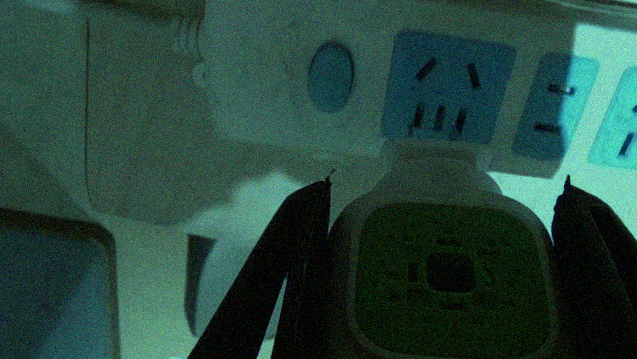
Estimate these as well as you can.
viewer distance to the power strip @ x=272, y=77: 7 inches
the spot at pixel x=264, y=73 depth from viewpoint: 7 inches
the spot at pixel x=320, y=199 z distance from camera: 5 inches
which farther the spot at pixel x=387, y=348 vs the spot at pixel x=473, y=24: The spot at pixel x=473, y=24
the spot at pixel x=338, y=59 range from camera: 6 inches
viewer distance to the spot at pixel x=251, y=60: 7 inches
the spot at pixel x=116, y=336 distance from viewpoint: 54 inches
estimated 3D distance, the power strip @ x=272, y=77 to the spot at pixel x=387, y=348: 4 inches
